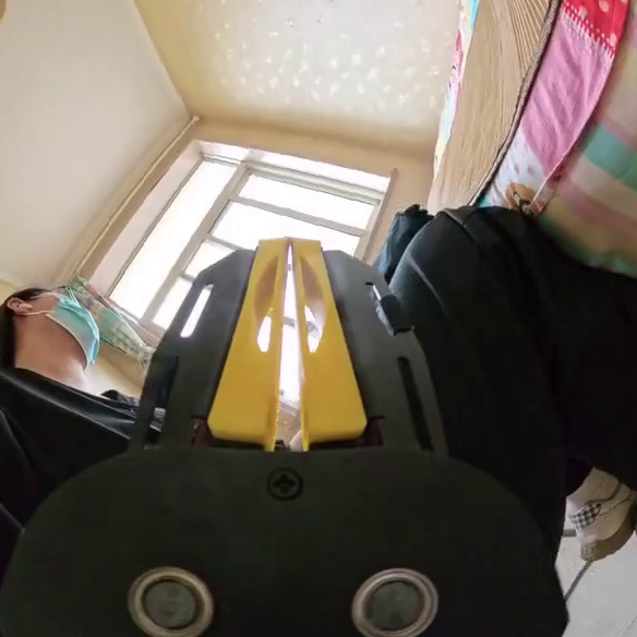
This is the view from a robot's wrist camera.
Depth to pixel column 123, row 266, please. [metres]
The camera is 2.40 meters from pixel column 123, row 266.
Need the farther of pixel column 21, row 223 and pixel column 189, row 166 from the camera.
I think pixel column 189, row 166.
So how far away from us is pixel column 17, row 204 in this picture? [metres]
Roughly 1.48 meters.
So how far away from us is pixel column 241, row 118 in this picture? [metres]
2.33 meters, roughly.
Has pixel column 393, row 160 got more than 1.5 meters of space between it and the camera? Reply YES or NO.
YES
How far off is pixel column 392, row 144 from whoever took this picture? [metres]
It's 2.08 meters away.
